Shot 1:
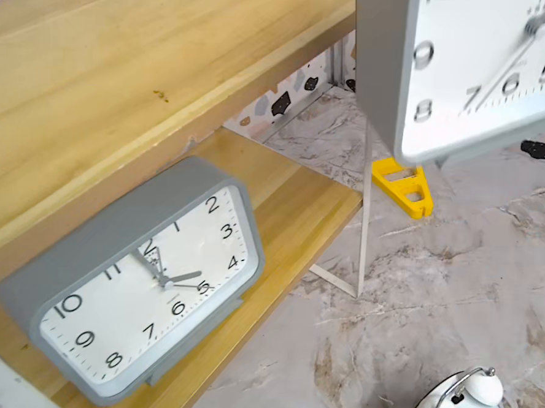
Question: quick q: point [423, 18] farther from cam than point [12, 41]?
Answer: nope

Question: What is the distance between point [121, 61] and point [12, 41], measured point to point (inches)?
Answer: 2.7 inches

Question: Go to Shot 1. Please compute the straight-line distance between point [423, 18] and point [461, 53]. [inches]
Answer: 1.1 inches

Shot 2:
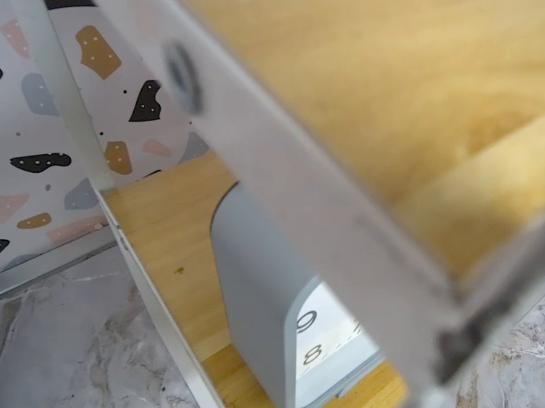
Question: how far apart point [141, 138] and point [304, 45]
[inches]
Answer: 15.0 inches

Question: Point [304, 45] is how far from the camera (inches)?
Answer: 2.5 inches

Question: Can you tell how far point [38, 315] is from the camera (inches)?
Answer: 15.2 inches

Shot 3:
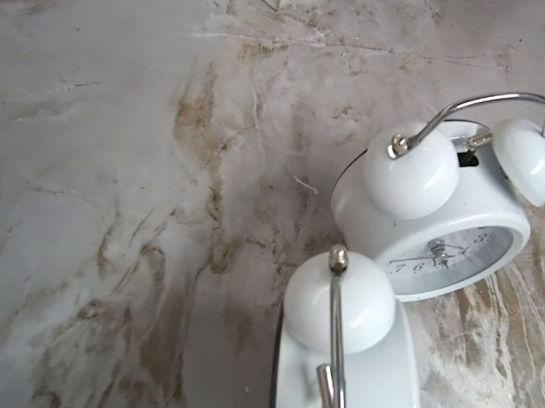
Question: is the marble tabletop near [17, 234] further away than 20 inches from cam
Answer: nope

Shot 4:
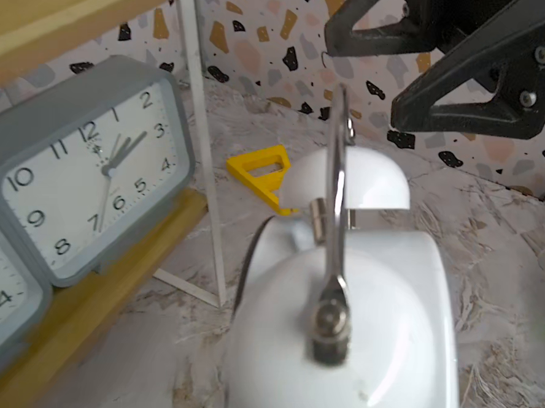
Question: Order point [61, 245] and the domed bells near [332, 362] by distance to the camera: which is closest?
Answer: the domed bells near [332, 362]

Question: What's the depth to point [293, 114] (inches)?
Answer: 29.6 inches

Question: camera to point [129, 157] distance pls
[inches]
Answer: 12.7 inches

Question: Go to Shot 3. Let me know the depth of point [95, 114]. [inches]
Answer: 9.7 inches

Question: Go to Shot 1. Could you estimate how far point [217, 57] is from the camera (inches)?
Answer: 9.3 inches

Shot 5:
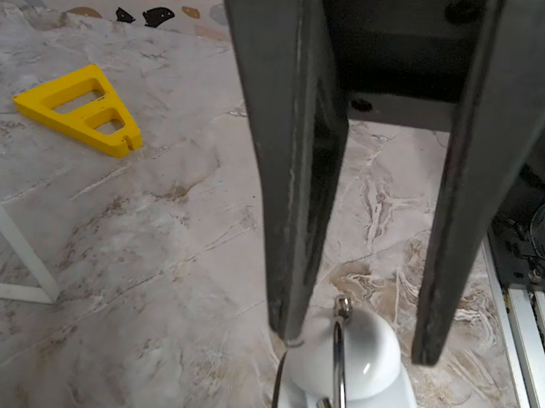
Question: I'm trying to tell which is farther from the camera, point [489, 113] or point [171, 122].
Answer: point [171, 122]

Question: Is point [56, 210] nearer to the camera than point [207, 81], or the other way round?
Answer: point [56, 210]

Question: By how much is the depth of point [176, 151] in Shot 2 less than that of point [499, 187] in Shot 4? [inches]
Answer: 7.6 inches

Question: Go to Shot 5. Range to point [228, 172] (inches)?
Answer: 18.4 inches

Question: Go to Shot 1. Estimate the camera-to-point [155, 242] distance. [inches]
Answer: 10.3 inches

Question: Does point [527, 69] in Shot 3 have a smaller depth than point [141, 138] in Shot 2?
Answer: yep

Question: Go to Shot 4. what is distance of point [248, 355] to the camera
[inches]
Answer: 2.8 inches

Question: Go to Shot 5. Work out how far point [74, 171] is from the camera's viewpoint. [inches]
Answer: 17.9 inches

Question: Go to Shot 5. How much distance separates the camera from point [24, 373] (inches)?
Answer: 13.1 inches

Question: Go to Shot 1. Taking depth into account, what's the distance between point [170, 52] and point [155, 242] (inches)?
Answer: 4.0 inches

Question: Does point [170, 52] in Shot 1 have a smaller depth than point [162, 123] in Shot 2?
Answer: yep

